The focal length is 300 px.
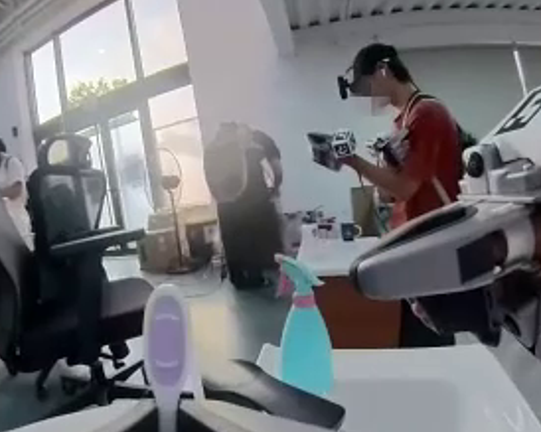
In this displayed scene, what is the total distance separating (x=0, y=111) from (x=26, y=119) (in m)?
0.652

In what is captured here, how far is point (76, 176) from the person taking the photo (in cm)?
108.4

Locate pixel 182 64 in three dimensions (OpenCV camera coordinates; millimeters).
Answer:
(-1108, -2187, 3956)

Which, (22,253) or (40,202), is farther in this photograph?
(40,202)

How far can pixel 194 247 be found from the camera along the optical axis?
3.637 meters

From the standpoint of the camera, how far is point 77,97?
4.137 metres

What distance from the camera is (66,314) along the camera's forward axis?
66.9cm

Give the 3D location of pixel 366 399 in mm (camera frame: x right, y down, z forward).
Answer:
(157, 260, 411)

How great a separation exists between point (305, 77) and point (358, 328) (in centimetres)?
310.7

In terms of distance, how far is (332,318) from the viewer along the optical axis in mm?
1138

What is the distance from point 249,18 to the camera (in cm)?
348.6

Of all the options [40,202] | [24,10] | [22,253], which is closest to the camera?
[22,253]

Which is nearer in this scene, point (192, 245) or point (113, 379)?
point (113, 379)

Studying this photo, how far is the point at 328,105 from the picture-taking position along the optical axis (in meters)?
3.508

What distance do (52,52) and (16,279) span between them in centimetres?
560.3

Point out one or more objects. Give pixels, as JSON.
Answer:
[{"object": "purple toothbrush", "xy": [166, 358]}]

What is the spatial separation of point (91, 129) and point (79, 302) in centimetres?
457.3

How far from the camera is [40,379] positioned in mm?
908
